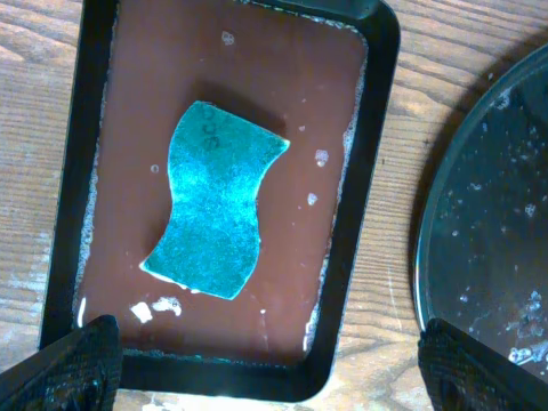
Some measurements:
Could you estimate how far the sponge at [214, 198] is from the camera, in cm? Around 24cm.
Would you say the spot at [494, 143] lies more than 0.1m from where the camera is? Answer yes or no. Yes.
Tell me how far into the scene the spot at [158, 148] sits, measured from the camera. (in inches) 10in, roughly.
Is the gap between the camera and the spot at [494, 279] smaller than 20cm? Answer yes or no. No.
